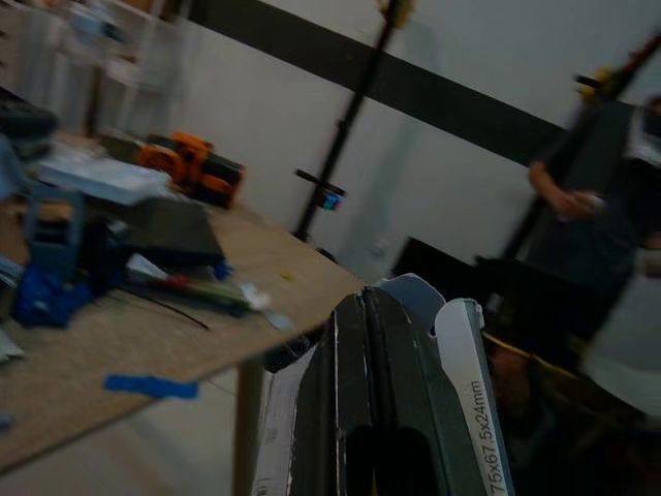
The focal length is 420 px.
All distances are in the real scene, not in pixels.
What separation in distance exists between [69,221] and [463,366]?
1.478 feet

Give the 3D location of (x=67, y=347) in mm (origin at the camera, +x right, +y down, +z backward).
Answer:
(-220, 89, -351)

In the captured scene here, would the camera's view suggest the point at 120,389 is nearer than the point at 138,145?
Yes

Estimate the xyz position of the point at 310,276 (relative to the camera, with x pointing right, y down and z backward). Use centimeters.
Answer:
(-3.2, 5.8, -70.5)

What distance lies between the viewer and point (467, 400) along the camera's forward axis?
89 millimetres

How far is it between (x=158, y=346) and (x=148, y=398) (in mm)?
67

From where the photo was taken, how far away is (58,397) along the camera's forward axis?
30.3 cm

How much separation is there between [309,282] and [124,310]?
1.017ft

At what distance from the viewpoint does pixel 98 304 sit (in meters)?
0.42

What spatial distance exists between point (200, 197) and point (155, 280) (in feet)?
1.23

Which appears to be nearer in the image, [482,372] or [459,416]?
[459,416]

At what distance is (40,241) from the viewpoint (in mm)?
409

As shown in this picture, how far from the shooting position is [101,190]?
0.54 metres

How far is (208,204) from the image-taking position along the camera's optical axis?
0.83 m

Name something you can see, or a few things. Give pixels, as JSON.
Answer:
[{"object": "card", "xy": [466, 402]}]

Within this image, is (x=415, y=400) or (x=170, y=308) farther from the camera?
(x=170, y=308)

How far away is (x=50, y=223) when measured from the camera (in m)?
0.42

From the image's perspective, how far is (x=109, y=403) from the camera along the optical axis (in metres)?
0.32
